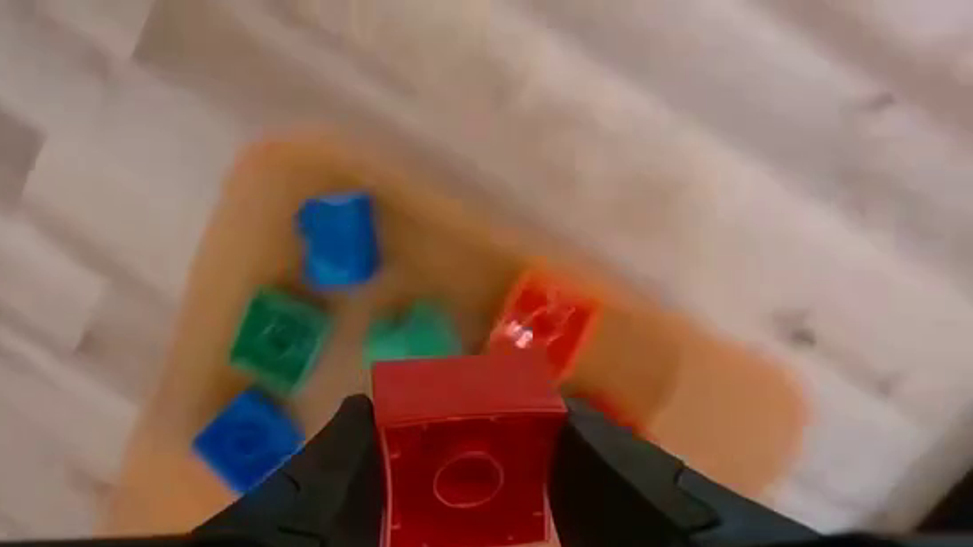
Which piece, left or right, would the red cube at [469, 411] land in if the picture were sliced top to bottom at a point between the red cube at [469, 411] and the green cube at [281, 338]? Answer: right
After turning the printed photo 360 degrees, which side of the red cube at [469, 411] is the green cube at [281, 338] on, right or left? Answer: left
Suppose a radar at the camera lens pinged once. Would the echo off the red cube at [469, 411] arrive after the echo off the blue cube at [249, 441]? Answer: no
